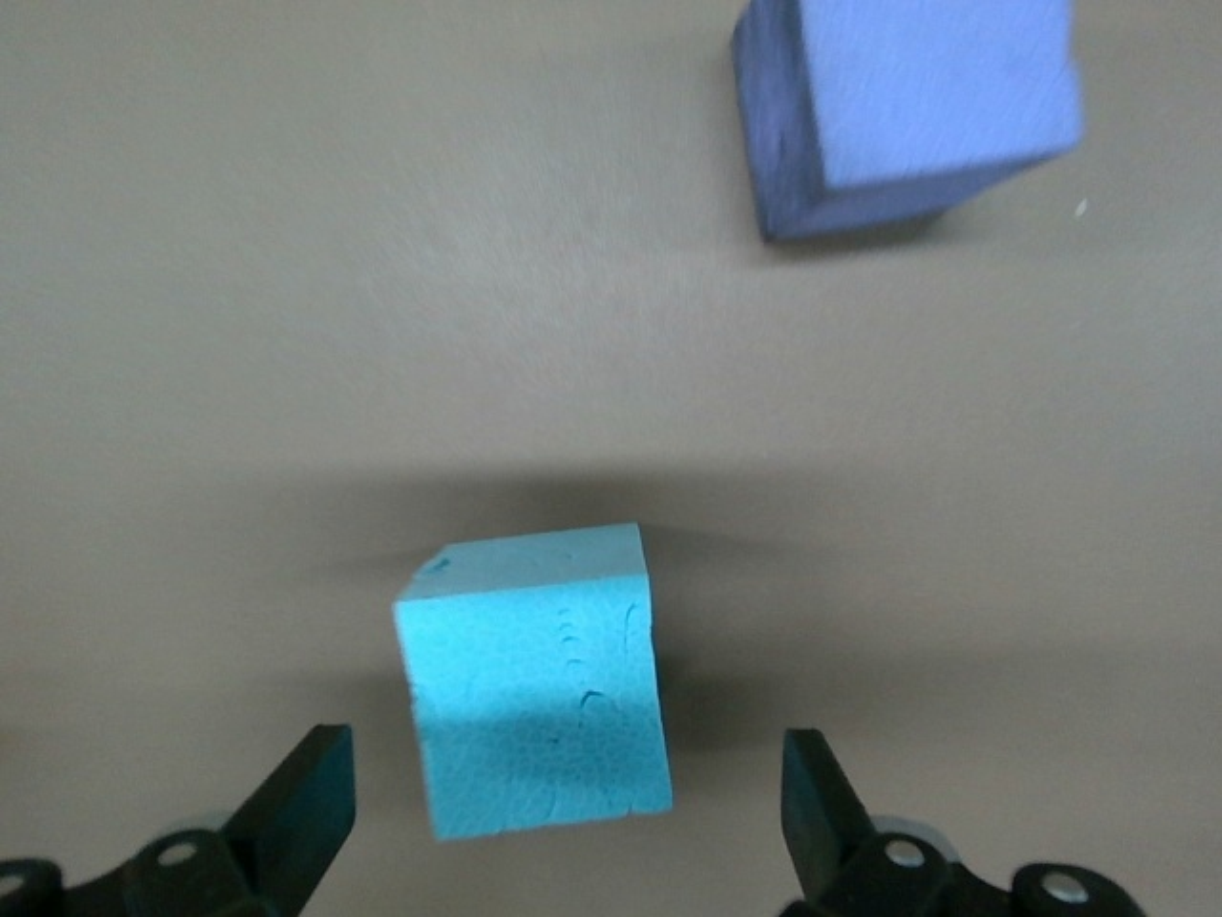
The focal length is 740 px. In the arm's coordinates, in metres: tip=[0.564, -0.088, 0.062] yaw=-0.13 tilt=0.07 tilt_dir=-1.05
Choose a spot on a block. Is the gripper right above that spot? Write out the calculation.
Block: at (524, 631)
Spot straight below the gripper: (571, 729)
Offset right in the picture ≈ -0.010 m
Offset up in the picture ≈ 0.024 m
Picture right, in the arm's axes = (cos(yaw), sin(yaw)) = (cos(-0.13), sin(-0.13)) = (0.992, -0.130)
Picture up, in the arm's axes = (-sin(yaw), cos(yaw)) = (0.130, 0.992)
Move = offset right × picture right + offset up × picture up = -0.010 × (0.992, -0.130) + 0.024 × (0.130, 0.992) = (-0.007, 0.025) m
Target = tip + move = (0.564, -0.088) + (-0.007, 0.025) = (0.557, -0.063) m
Length of the move = √((-0.007)² + 0.025²) = 0.026 m
Lined up (within 0.02 m)? 0.026 ≥ 0.02, so no
